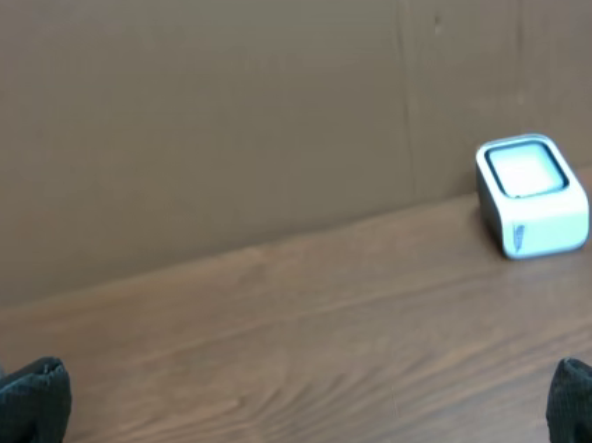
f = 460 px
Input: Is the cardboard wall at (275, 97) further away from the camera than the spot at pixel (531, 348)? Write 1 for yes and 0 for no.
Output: 1
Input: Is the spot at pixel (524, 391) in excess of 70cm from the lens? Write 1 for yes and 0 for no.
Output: 0
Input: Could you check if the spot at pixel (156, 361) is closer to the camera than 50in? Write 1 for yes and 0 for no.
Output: 1
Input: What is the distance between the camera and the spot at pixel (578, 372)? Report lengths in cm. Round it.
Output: approx. 8cm
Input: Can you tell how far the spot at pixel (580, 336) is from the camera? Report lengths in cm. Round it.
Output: approx. 40cm
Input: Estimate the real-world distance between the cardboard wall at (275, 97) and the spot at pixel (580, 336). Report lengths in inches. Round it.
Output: approx. 16in
